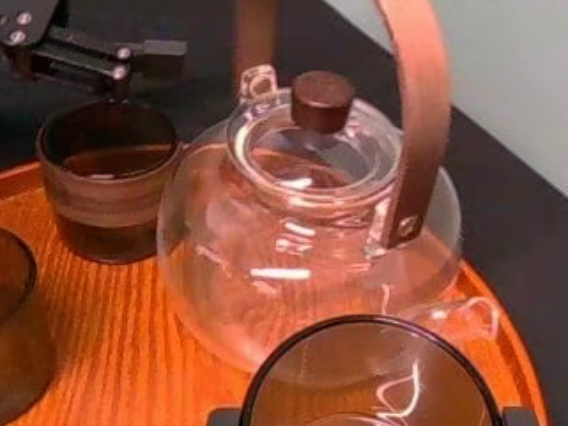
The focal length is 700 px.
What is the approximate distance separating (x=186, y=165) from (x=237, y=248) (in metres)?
0.055

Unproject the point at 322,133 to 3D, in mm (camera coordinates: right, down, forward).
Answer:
(16, -32, 285)

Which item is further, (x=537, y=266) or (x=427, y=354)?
(x=537, y=266)

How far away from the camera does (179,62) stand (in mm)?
322

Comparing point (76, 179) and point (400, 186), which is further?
point (76, 179)

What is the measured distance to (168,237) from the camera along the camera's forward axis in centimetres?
31.9

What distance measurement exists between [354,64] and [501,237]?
0.213 meters

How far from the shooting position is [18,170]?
404 mm

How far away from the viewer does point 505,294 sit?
371mm

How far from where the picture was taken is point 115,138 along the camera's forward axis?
38.6 cm

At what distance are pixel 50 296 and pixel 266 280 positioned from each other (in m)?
0.129

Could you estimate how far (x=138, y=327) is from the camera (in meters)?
0.340

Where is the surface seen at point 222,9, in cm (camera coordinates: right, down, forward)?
(-5.2, -17.5, 60.9)

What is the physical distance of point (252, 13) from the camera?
0.313m

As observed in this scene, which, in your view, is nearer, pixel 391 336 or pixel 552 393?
pixel 391 336

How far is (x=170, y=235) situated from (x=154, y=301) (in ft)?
0.168

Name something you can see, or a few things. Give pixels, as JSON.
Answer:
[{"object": "glass", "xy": [368, 396]}]

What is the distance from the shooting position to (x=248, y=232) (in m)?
0.288
